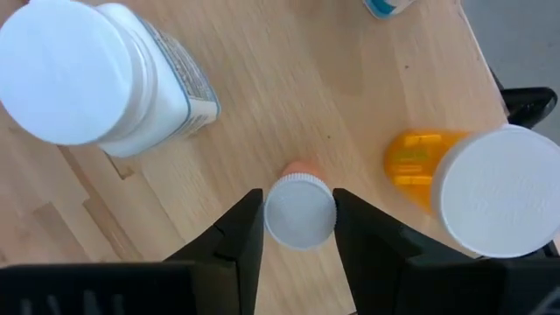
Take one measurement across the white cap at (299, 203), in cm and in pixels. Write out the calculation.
True size: about 2.6 cm
Opposite edges: (299, 173), (299, 249)
Apparent size = 249 - 173 = 76 px
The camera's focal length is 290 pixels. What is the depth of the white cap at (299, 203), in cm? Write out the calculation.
Distance from the camera = focal length * true size / apparent size = 290 * 2.6 / 76 = 9.9 cm
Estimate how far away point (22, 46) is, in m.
0.081
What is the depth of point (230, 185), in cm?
17.2
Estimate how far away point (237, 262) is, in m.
0.060
